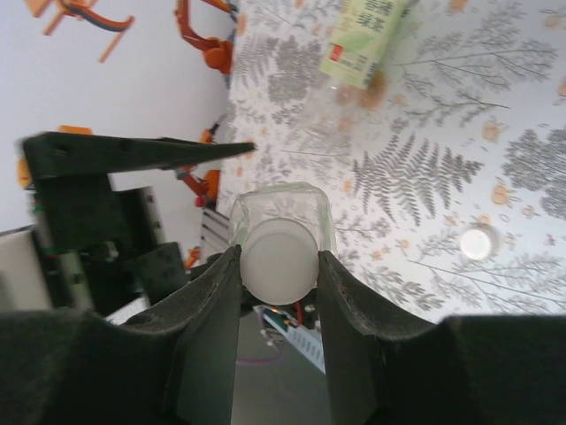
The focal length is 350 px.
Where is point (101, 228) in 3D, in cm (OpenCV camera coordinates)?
(-10.4, 1.0, 19.6)

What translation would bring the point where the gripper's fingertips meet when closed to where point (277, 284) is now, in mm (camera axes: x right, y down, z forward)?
(-1, 10, -10)

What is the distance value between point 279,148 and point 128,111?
313mm

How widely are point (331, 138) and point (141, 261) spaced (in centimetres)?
33.2

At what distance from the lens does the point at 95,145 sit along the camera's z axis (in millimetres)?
183

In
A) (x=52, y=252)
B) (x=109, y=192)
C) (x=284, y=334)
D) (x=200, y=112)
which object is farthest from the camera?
(x=200, y=112)

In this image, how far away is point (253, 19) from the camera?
2.056ft

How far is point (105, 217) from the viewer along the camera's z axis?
0.198 meters

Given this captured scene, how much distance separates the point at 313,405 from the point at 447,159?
0.401 metres

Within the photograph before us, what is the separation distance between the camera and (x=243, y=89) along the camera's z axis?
0.660 meters

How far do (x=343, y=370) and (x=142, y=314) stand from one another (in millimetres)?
48

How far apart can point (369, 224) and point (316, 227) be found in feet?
0.875

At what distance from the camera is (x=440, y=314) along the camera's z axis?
14.05 inches

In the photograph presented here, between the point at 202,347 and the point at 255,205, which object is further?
the point at 255,205

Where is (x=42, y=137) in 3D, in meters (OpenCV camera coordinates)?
(-0.117, -0.035, 0.167)

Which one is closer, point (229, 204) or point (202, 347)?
point (202, 347)

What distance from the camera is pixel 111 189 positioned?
0.660ft

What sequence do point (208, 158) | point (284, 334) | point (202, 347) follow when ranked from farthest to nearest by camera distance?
point (284, 334) > point (208, 158) > point (202, 347)

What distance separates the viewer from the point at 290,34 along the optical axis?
543 millimetres

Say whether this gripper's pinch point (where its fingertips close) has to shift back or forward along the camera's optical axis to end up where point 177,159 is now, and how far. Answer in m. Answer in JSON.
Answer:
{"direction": "forward", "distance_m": 0.060}

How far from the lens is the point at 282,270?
5.47 inches

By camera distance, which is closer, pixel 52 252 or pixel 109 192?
pixel 52 252

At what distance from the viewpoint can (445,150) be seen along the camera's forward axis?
0.349 metres

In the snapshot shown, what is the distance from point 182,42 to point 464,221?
620 millimetres

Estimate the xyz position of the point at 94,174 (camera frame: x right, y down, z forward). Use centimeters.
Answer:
(-10.6, -2.0, 19.3)

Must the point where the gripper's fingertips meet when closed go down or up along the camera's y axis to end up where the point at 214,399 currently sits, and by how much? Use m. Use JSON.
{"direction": "down", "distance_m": 0.028}

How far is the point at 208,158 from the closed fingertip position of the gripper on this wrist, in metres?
0.100
